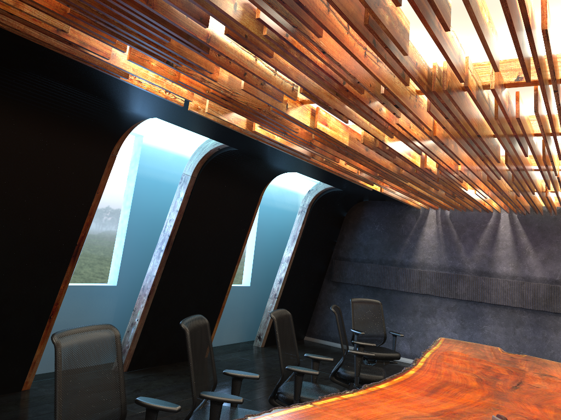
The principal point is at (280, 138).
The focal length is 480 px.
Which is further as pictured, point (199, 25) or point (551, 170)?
point (551, 170)

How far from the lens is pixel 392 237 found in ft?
32.5

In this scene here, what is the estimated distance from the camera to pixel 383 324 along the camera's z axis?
7.26 meters

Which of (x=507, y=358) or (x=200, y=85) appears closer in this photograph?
(x=200, y=85)

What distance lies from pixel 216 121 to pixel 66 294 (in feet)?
11.5

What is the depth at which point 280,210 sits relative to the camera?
10.6m

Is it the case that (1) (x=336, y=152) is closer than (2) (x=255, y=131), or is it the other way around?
(2) (x=255, y=131)

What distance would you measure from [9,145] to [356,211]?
7436 millimetres

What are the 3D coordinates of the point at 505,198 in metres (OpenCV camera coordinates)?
(3.37, 0.91, 7.18)

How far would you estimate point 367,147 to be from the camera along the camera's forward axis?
17.6 feet

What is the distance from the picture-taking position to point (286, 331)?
4.65 meters

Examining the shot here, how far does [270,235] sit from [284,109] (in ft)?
21.8

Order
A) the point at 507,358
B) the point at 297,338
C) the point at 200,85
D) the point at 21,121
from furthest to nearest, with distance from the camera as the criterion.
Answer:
the point at 297,338, the point at 507,358, the point at 21,121, the point at 200,85

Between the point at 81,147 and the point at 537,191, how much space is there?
563 centimetres

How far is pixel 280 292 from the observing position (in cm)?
914

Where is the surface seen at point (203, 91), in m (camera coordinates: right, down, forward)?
(-0.60, -0.36, 3.72)

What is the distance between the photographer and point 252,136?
16.7 ft

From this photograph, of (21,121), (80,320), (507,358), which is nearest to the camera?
(21,121)

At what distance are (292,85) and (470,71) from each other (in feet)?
4.11

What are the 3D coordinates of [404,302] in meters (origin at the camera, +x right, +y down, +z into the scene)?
(2.44, 3.24, 9.45)

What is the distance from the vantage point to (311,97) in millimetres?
3578

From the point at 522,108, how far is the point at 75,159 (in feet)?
14.1

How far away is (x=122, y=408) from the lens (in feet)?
9.47
